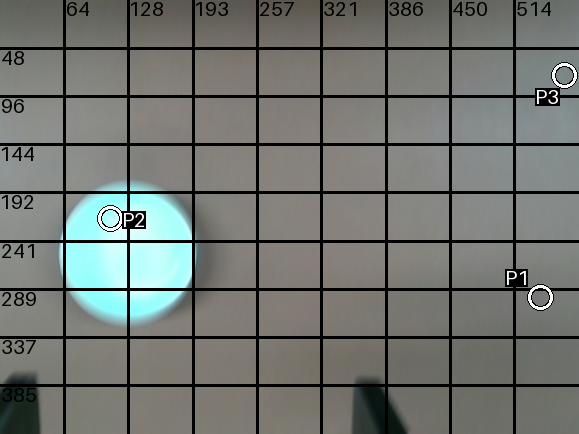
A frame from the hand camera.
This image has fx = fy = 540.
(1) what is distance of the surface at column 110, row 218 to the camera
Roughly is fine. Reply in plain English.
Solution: Around 502 millimetres.
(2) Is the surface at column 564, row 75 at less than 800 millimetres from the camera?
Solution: Yes.
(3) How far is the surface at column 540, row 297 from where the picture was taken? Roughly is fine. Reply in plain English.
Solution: Maybe 558 millimetres.
